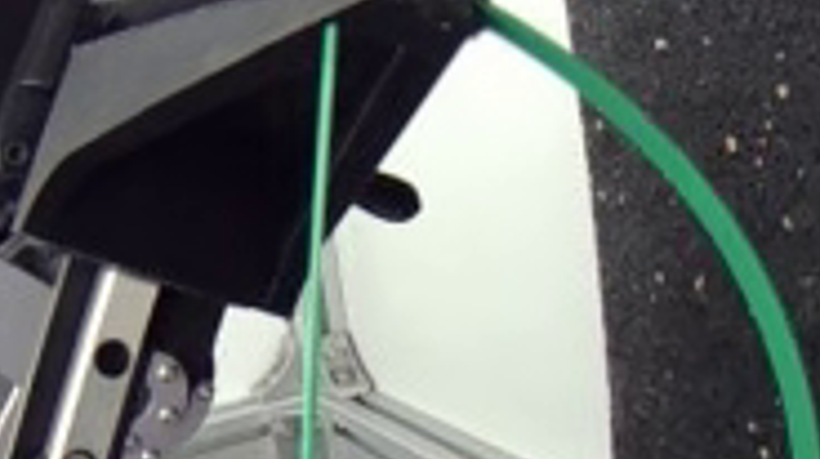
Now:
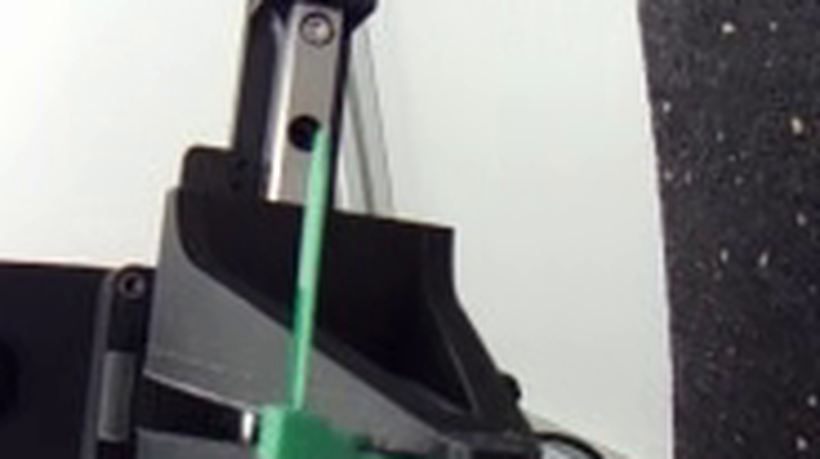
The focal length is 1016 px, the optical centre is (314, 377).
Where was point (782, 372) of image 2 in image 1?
[720, 397]
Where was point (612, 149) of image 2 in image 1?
[546, 168]
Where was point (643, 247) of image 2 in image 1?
[579, 268]
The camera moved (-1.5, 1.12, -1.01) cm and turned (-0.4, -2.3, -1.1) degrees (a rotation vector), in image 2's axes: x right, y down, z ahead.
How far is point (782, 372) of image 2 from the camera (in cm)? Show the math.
Match in image 1: (720, 397)
Lens distortion: too large to triangulate
Estimated depth ~ 40.8 cm
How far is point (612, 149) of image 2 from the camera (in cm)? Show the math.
Match in image 1: (546, 168)
Lens distortion: too large to triangulate
Estimated depth ~ 50.5 cm
